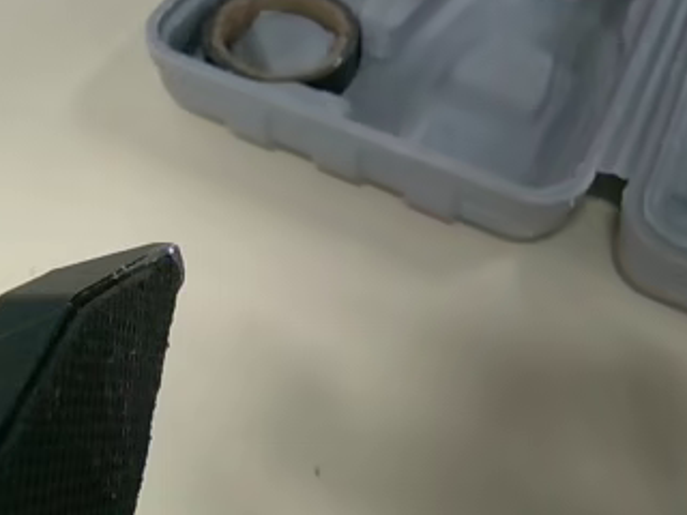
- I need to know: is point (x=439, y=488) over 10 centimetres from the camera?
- Yes.
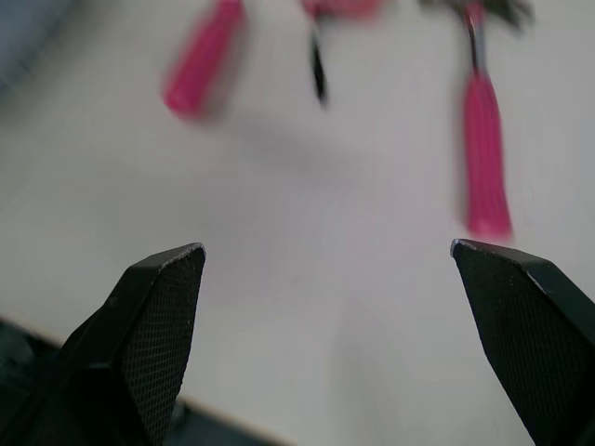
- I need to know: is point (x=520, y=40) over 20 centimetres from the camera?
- Yes.
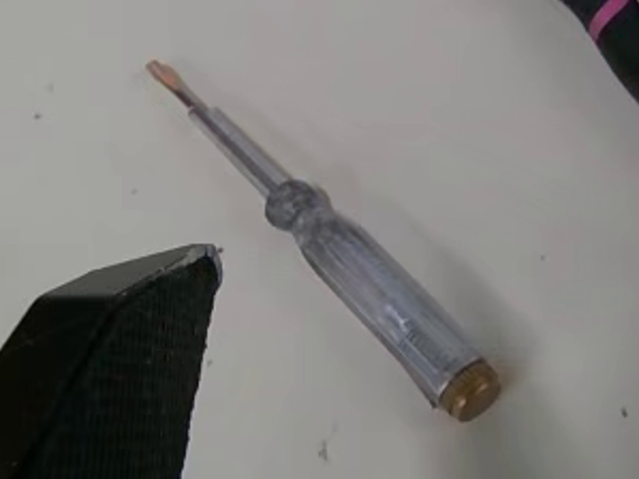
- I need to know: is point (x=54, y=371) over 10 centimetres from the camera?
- No.
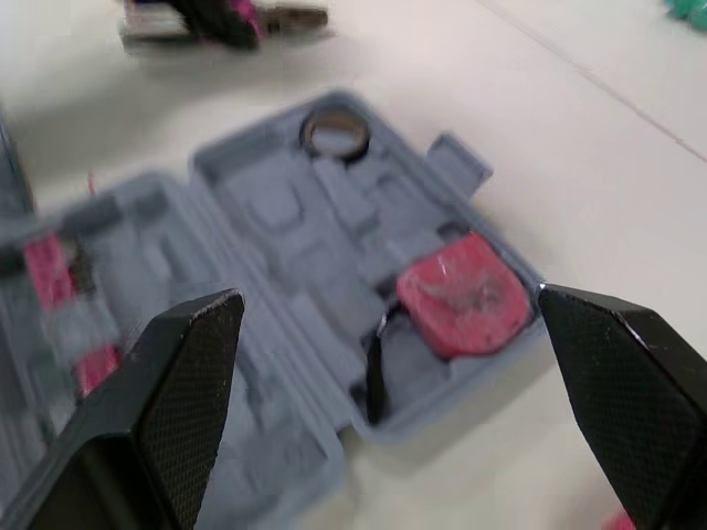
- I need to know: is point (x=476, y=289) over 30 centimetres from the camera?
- No.
